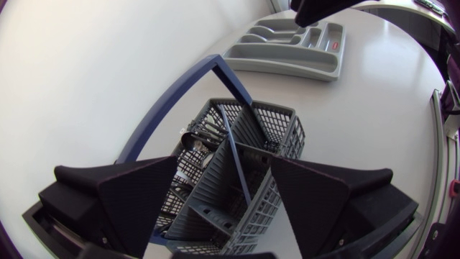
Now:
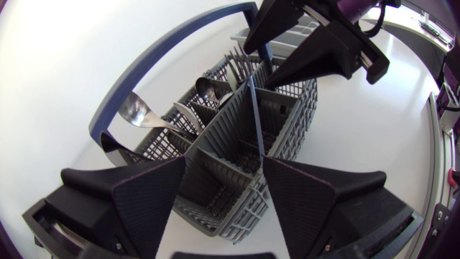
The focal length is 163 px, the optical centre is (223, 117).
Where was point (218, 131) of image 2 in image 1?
[205, 188]
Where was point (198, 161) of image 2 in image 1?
[191, 214]
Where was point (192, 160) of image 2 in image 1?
[186, 215]
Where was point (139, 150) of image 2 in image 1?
hidden
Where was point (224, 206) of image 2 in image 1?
[224, 238]
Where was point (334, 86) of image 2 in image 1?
[328, 104]
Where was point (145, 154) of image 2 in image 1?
hidden
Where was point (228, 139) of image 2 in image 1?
[216, 190]
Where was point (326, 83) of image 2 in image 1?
[319, 102]
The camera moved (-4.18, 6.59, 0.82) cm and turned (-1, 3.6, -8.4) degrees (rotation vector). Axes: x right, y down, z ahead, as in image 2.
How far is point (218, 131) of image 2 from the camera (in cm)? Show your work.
Same point in image 1: (205, 188)
Lens distortion: too large to triangulate
Depth by eye ≈ 18.3 cm
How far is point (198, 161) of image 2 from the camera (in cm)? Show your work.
Same point in image 1: (191, 214)
Lens distortion: too large to triangulate
Depth by eye ≈ 17.0 cm
